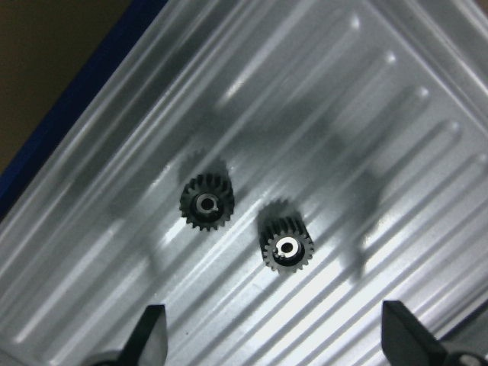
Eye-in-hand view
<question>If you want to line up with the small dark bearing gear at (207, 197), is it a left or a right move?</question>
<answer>The small dark bearing gear at (207, 197)? left.</answer>
